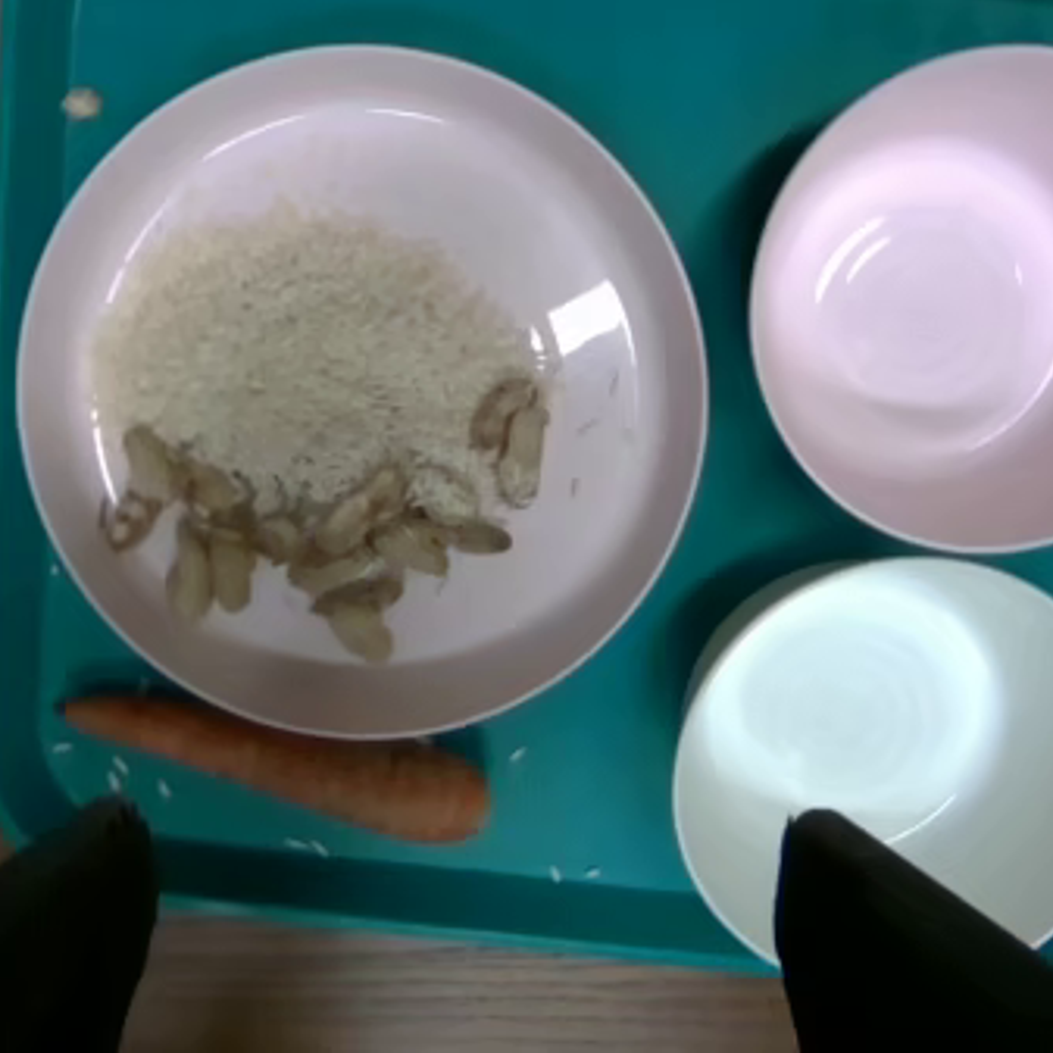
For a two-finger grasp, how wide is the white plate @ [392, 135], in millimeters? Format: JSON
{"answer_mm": 187}
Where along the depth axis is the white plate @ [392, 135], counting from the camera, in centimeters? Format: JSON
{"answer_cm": 27.6}
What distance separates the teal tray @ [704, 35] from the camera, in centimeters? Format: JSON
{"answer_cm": 27.7}
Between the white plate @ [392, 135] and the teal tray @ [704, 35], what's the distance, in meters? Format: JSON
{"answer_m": 0.090}
